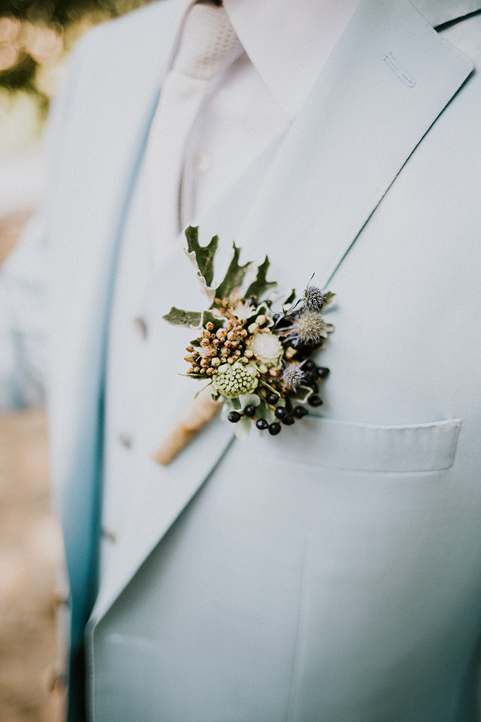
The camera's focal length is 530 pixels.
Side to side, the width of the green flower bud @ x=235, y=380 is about 2 cm.
